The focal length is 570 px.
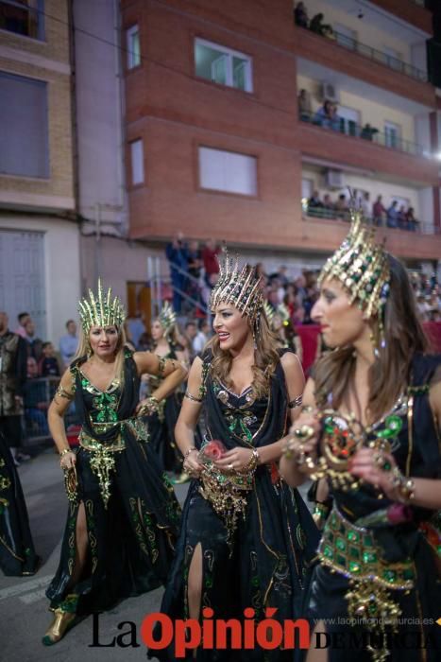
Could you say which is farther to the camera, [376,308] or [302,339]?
[302,339]

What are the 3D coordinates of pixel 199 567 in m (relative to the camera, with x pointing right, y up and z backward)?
(-0.12, -1.33, -3.22)

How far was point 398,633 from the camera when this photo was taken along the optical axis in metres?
2.25

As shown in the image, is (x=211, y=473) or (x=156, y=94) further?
(x=156, y=94)

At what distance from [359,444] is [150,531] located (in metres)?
2.82

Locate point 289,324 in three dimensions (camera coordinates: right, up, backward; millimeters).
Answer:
(1326, 118, -11031)

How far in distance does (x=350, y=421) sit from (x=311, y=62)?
21618mm

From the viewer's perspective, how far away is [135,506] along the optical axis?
4.41 meters

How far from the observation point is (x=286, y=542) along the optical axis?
3377mm

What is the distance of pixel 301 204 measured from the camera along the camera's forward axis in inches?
808

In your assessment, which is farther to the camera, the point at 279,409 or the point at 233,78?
the point at 233,78

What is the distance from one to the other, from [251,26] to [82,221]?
29.4 ft

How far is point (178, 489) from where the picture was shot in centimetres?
748

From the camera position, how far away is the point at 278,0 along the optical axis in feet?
64.1

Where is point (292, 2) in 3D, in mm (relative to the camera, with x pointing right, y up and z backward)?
(2497, 11416, -19953)

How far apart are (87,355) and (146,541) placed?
5.01 ft

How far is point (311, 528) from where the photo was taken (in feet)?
11.7

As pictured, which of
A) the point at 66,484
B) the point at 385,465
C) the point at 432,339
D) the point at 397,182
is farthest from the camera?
the point at 397,182

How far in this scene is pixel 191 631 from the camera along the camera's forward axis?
3186 mm

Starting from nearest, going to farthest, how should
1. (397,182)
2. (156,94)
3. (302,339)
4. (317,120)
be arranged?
(302,339) < (156,94) < (317,120) < (397,182)

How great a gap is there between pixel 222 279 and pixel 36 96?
13.2 m

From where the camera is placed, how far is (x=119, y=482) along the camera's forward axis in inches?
173

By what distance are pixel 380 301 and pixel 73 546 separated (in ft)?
10.2
